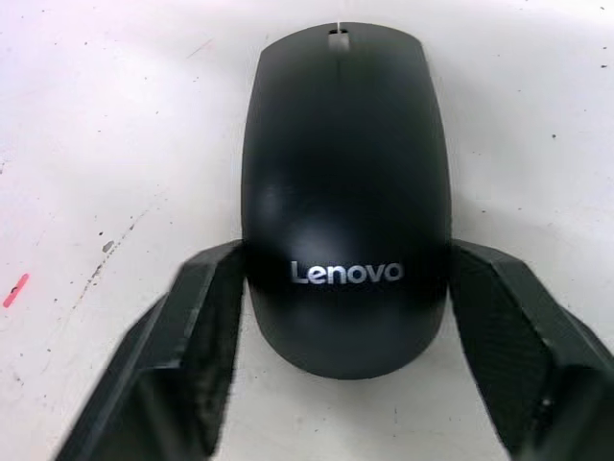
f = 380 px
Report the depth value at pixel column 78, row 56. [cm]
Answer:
About 14.6 cm.
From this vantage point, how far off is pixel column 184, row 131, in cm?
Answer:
Close to 12.9 cm.
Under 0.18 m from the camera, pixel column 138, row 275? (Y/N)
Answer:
Y
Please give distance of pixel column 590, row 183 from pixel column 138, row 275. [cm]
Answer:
Around 14.0 cm.
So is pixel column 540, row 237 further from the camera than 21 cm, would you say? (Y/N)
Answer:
N
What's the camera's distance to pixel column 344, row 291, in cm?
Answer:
8.8 cm from the camera.
